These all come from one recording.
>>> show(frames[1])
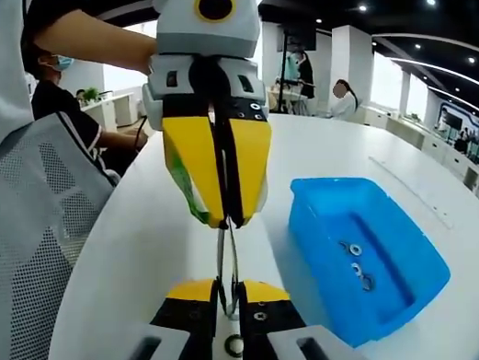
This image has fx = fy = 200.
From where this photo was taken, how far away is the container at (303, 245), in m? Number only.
0.177
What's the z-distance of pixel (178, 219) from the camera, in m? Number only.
0.217
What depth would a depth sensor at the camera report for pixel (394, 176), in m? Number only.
0.359
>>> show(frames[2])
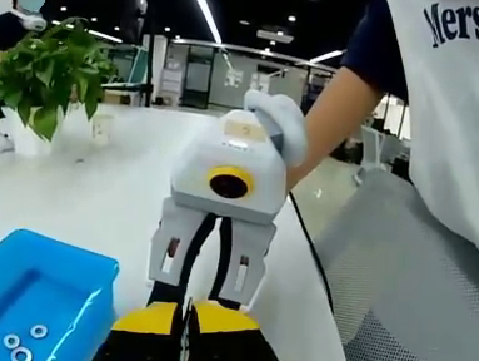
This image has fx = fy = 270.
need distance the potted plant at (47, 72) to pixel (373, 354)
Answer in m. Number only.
0.673
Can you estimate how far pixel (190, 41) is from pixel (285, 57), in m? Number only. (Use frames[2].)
2.152
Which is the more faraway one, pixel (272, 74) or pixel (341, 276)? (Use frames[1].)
pixel (272, 74)
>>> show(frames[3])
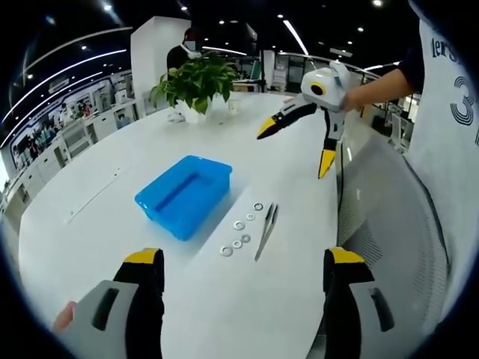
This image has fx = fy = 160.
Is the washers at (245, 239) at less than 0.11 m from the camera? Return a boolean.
False
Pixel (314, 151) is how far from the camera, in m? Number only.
0.487
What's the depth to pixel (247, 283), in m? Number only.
0.187
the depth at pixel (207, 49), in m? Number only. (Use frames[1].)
0.126
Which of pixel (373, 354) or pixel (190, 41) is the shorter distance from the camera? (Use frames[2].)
pixel (373, 354)
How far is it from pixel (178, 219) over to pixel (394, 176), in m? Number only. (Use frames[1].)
0.470
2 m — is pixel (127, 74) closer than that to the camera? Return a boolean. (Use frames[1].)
False
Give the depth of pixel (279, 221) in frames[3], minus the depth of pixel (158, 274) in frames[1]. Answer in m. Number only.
0.125
